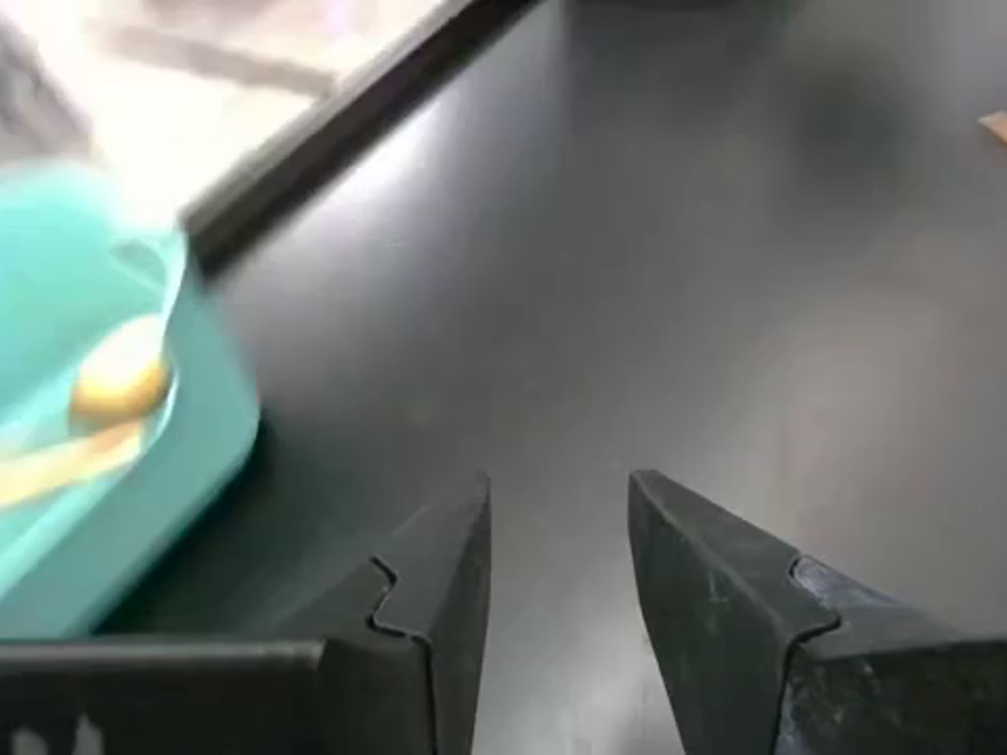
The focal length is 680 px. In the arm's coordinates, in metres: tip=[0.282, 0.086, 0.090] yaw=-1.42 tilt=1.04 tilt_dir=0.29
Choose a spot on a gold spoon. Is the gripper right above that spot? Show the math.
Gold spoon: pixel (120, 386)
Going straight down, the gripper lands at: (616, 676)
Gap right in the image ≈ -0.188 m
Gap up in the image ≈ 0.120 m
Image right, in the arm's axes = (cos(yaw), sin(yaw)) = (cos(-1.42), sin(-1.42)) = (0.150, -0.989)
Image up, in the arm's axes = (-sin(yaw), cos(yaw)) = (0.989, 0.150)
Move = gap right * image right + gap up * image up = -0.188 * (0.150, -0.989) + 0.120 * (0.989, 0.150) = (0.090, 0.204) m
Goal = tip + move = (0.282, 0.086) + (0.090, 0.204) = (0.372, 0.290) m
Distance to move = sqrt(0.090^2 + 0.204^2) = 0.223 m
Lined up (within 0.02 m)? 0.223 >= 0.02, so no
